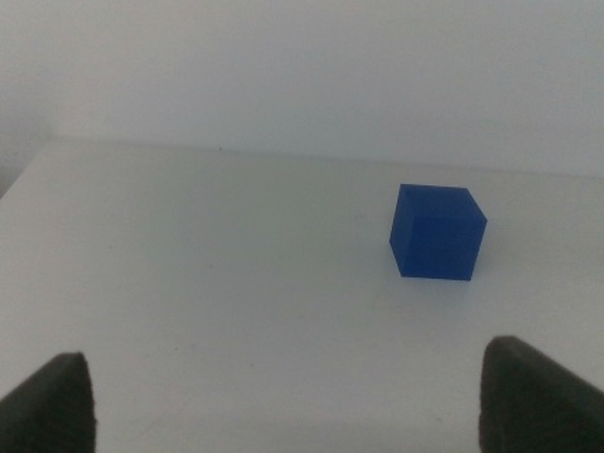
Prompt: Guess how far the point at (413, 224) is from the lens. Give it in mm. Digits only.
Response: 443

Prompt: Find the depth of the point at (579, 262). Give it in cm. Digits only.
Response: 50.6

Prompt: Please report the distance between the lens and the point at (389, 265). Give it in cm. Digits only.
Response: 48.2

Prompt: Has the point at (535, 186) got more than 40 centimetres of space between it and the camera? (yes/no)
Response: Yes.

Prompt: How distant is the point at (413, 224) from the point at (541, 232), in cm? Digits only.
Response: 16.3

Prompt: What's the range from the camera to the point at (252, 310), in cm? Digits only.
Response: 41.8

